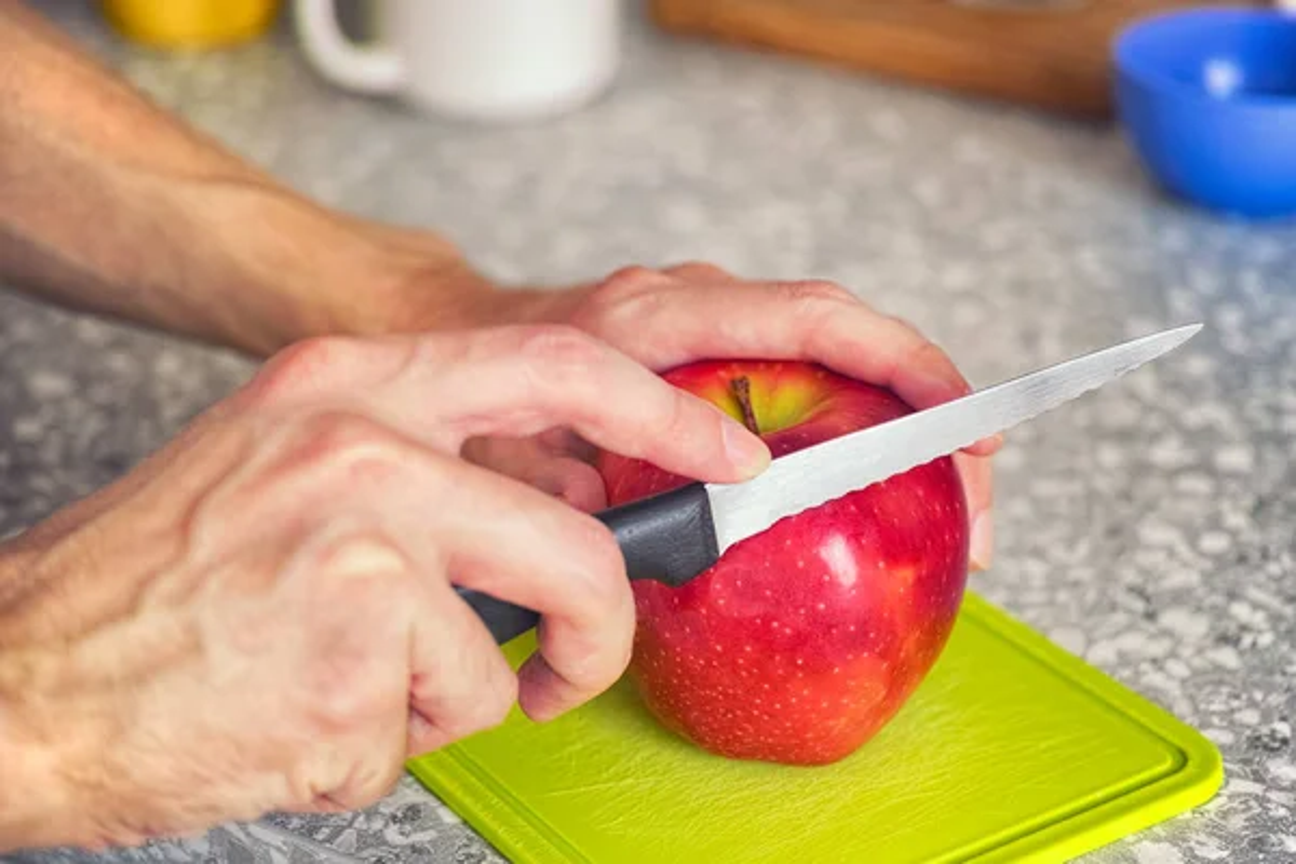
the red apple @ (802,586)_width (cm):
8
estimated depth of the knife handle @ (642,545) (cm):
64
